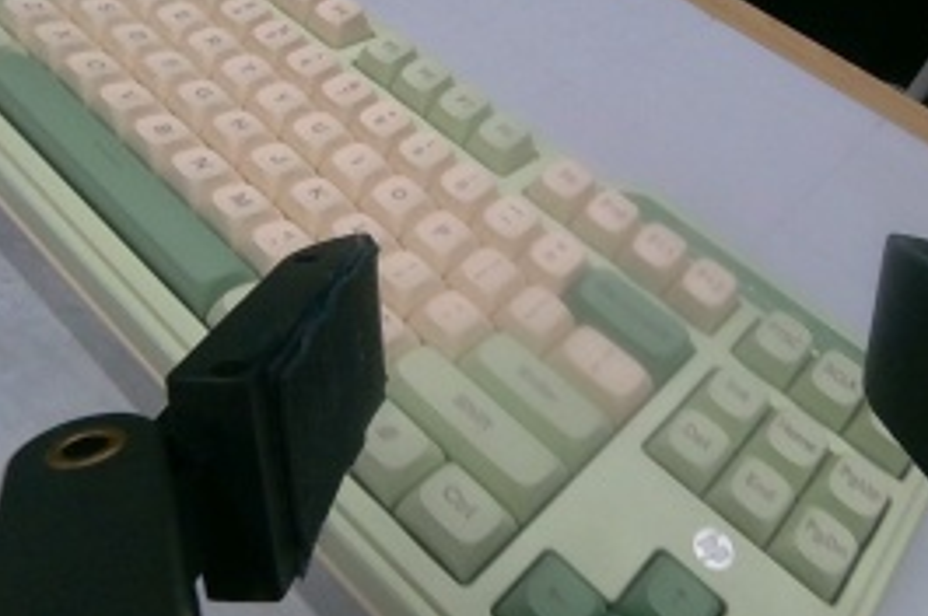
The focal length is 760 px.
I need the width of the Ctrl key @ x=449, y=516.
Answer:
2.1 centimeters
Give me the depth of the keyboard.
Answer:
18.7 centimeters
